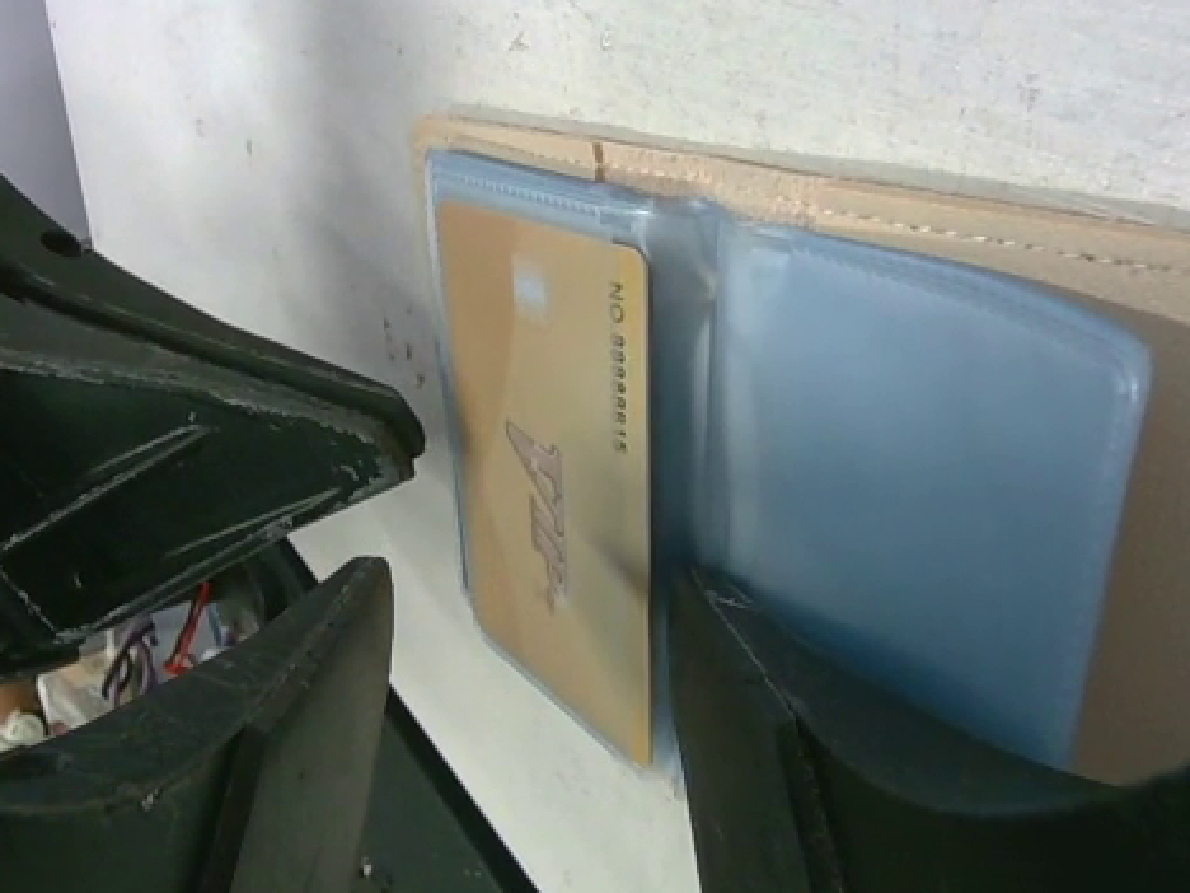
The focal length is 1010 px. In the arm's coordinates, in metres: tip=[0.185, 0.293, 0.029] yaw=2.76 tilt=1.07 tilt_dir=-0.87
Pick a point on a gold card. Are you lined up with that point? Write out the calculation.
Gold card: at (545, 301)
Spot straight below the gripper: (597, 560)
Offset right in the picture ~ -0.012 m
Offset up in the picture ~ 0.038 m
Picture right, in the arm's axes = (cos(yaw), sin(yaw)) = (cos(2.76), sin(2.76)) = (-0.928, 0.372)
Picture up, in the arm's axes = (-sin(yaw), cos(yaw)) = (-0.372, -0.928)
Move = offset right * picture right + offset up * picture up = -0.012 * (-0.928, 0.372) + 0.038 * (-0.372, -0.928) = (-0.003, -0.040) m
Target = tip + move = (0.185, 0.293) + (-0.003, -0.040) = (0.182, 0.253) m
Distance to move = sqrt((-0.003)**2 + (-0.040)**2) = 0.040 m
Lined up (within 0.02 m)? 0.040 >= 0.02, so no
